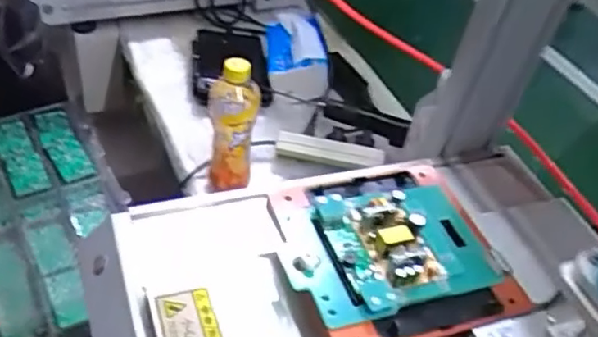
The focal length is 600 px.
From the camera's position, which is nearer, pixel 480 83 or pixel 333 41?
pixel 480 83

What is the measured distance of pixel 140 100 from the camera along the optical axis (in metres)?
1.04

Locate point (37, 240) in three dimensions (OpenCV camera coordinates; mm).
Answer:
(-450, 124, 1006)

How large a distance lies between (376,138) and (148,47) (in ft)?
1.56

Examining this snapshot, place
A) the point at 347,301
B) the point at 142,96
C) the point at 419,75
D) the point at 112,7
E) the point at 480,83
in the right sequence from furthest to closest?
the point at 419,75
the point at 112,7
the point at 142,96
the point at 480,83
the point at 347,301

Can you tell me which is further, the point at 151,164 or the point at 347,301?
the point at 151,164

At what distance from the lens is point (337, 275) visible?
0.56 meters

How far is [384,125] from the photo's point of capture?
955 millimetres

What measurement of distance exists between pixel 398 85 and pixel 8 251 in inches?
33.64

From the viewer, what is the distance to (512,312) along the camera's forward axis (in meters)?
0.56

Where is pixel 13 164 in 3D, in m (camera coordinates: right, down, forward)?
(-0.519, -0.008, 1.061)

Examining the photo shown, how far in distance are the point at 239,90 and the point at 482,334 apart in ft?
1.44

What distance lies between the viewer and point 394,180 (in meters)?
0.66

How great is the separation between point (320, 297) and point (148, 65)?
672mm

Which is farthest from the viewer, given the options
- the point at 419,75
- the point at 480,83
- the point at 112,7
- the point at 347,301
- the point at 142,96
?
the point at 419,75

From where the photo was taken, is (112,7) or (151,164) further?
(151,164)

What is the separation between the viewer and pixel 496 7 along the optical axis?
681 millimetres

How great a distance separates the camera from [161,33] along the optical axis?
117.6cm

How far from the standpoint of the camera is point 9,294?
3.014ft

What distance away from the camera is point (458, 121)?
2.707 ft

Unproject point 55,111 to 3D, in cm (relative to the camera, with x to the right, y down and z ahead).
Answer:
(-48.3, -11.2, 116.5)

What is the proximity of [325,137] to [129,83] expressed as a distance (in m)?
0.38

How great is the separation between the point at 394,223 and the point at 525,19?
290 millimetres
